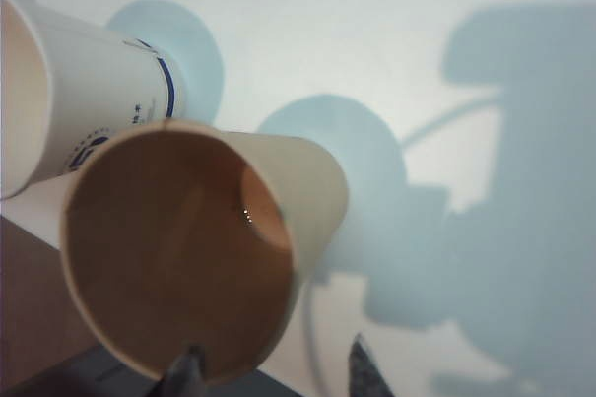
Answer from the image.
Does reaching the brown cup at (x=182, y=251) mean moving the hand left or right?
Answer:
left
Give the along-axis distance from the fingertip plane to the brown cup at (x=182, y=251). Give it in centimeters.
Answer:
6.8
